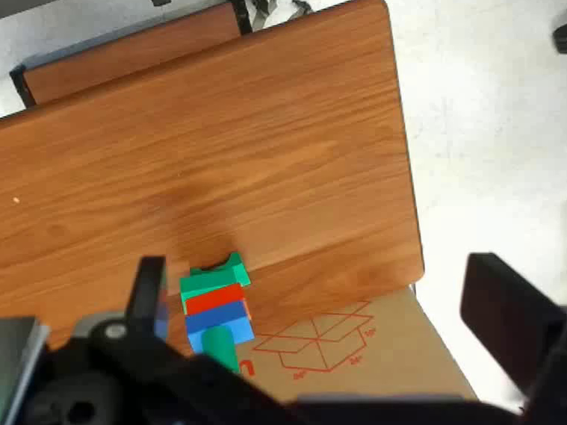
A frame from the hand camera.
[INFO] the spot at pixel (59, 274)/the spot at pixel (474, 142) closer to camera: the spot at pixel (59, 274)
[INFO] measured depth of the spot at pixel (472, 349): 1.890 meters
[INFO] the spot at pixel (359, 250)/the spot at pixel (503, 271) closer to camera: the spot at pixel (503, 271)
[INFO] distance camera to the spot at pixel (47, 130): 0.511 meters
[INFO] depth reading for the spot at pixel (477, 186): 1.589 meters
